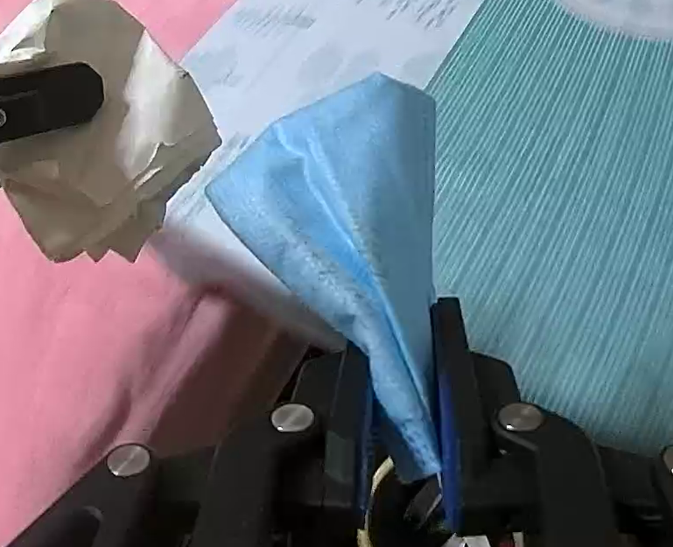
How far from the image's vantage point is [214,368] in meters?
0.587

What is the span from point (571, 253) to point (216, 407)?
466 mm

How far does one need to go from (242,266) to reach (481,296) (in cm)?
16.1

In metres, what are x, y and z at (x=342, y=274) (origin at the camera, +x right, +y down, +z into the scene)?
(0.001, 0.000, 0.125)

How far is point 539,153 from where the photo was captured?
0.305 metres

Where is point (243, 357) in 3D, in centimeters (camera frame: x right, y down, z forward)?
(-10.8, 9.9, 61.1)

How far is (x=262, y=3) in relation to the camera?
476 millimetres

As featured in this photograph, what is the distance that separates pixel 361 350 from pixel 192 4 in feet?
2.760

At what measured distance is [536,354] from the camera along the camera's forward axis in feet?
0.854

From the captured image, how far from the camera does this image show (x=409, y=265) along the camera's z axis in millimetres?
127

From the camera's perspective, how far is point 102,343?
1.833ft

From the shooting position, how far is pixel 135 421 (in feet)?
1.765

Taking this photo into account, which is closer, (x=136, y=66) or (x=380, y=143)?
(x=380, y=143)

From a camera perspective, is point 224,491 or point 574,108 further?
point 574,108

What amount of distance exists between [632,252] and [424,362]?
204 mm

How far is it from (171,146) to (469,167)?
0.657ft

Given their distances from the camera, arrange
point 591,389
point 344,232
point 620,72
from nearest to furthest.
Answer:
point 344,232
point 591,389
point 620,72

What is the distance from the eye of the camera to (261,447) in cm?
7.9

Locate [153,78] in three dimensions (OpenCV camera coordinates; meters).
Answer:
(-0.069, -0.068, 0.179)

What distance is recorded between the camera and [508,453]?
0.078 metres

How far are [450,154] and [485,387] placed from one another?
25.6 centimetres

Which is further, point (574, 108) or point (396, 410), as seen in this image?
point (574, 108)

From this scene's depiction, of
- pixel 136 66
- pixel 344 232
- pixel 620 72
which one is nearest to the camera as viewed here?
pixel 344 232
